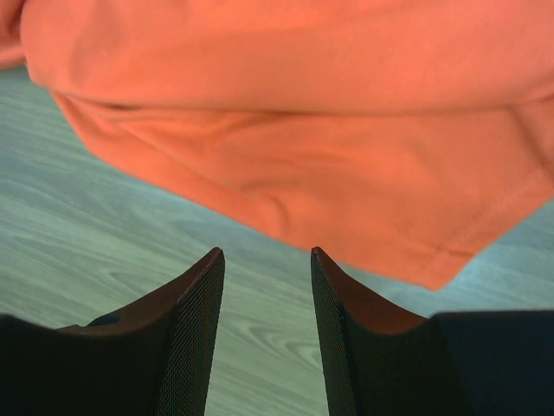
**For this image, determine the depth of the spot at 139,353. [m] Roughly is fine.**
The camera is 0.06 m from the spot at 139,353.

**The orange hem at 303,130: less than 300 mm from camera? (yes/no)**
Yes

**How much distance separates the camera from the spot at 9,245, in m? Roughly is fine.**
Depth: 0.30 m.

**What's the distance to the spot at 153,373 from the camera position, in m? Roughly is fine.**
The camera is 0.07 m from the spot at 153,373.

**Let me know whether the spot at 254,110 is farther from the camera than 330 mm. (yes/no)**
No

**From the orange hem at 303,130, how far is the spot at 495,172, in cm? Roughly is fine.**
It's about 11 cm.

